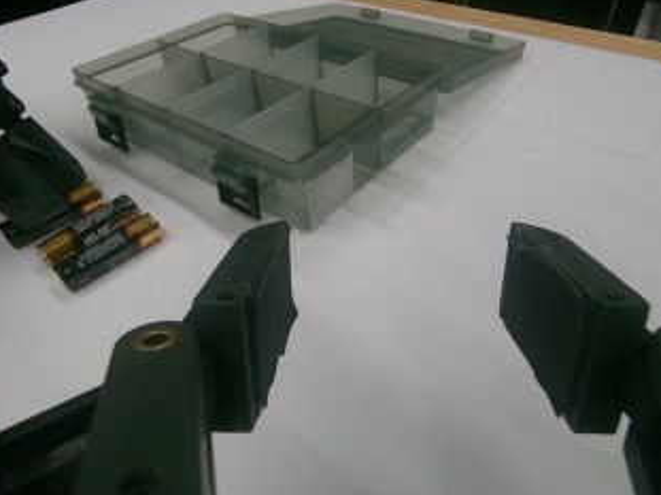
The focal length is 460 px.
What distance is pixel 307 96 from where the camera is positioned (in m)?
0.259

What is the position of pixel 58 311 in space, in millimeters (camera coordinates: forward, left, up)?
(210, 119, -28)

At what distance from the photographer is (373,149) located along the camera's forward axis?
0.800 feet

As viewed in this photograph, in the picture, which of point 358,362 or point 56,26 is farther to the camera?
point 56,26

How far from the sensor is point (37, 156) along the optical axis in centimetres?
23.5

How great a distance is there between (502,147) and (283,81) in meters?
0.137

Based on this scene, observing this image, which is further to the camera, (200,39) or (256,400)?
(200,39)

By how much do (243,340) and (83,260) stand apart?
172 mm

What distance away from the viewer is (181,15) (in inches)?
19.15

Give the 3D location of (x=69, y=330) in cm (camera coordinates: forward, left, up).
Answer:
(20.2, 11.0, -3.5)

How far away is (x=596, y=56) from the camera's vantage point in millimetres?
363

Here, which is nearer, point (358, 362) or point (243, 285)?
point (243, 285)

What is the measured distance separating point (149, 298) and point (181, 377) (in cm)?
15.9

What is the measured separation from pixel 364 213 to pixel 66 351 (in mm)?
147

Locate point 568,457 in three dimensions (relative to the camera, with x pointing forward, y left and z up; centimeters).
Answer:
(14.7, -7.9, -6.9)

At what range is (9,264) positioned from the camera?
9.20 inches

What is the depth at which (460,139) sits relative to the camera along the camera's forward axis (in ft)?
0.942

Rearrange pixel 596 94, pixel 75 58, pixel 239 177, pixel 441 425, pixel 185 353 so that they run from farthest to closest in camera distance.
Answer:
pixel 75 58 > pixel 596 94 > pixel 239 177 > pixel 441 425 > pixel 185 353

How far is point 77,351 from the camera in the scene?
19.4 cm

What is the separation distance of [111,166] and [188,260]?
0.347 ft

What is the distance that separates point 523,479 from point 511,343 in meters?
0.052

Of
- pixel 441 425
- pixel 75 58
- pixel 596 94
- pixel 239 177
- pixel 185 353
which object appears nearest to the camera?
pixel 185 353

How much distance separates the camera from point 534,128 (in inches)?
11.40
